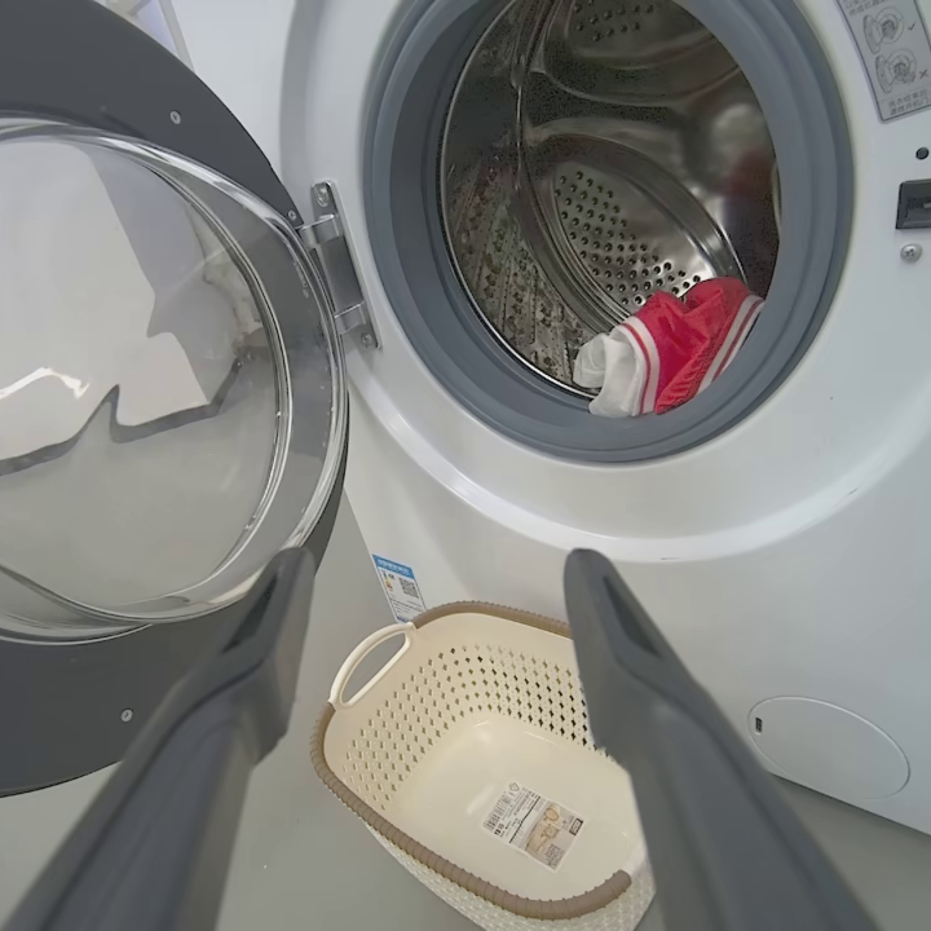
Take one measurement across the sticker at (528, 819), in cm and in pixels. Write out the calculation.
True size ≈ 6.9 cm
Endpoints: (497, 801), (571, 845)
Size in the image = √((571 - 497)² + (845 - 801)²) = 86 px
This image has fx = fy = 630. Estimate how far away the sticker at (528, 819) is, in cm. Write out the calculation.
Depth = focal length · true size / size in the image = 630 · 6.9 / 86 = 50.5 cm
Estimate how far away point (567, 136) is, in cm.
59.0
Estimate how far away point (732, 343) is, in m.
0.408
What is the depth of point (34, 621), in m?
0.325
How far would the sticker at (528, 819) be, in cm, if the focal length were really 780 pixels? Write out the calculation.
Depth = focal length · true size / size in the image = 780 · 6.9 / 86 = 62.6 cm
